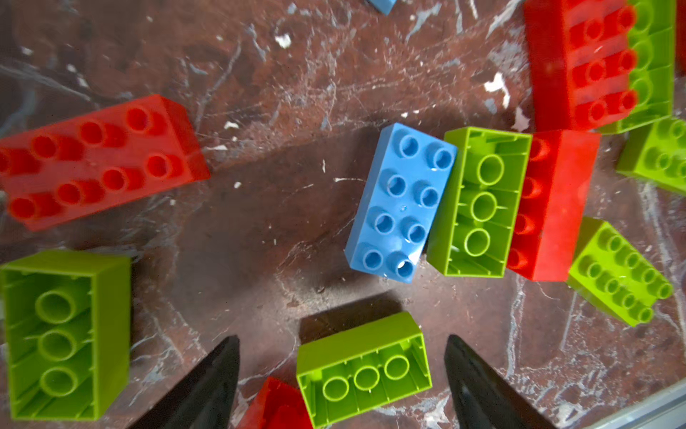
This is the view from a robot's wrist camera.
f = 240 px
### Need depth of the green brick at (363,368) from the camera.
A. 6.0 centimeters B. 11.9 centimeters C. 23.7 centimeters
B

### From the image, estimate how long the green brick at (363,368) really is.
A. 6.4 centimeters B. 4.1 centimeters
A

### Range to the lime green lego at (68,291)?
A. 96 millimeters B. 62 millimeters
A

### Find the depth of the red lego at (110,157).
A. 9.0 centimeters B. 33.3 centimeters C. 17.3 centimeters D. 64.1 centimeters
A

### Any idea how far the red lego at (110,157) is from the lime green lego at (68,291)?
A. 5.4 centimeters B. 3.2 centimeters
A

